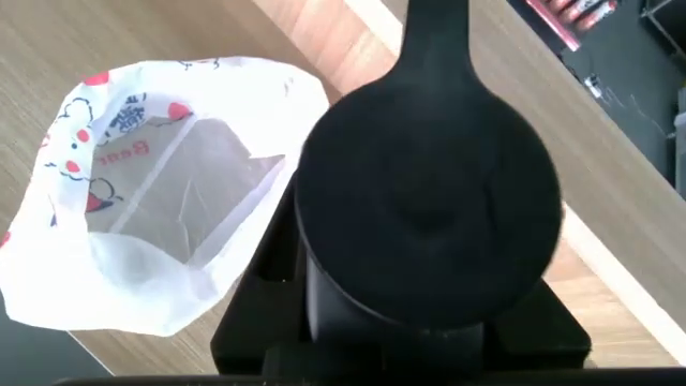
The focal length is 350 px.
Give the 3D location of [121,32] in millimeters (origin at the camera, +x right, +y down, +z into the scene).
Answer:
(-250, -184, 401)

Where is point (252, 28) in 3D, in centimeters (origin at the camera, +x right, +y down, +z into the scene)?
(-11.2, -21.2, 45.1)

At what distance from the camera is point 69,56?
0.366 meters

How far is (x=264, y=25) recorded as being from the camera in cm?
45.2

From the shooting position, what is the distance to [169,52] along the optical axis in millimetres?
420

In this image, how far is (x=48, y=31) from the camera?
36.6cm

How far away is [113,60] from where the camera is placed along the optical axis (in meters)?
0.386

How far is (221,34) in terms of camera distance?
0.453 meters

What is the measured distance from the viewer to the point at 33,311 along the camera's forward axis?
29.0cm

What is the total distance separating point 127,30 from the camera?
1.327 ft

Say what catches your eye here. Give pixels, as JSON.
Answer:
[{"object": "shopping bag", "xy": [161, 193]}]
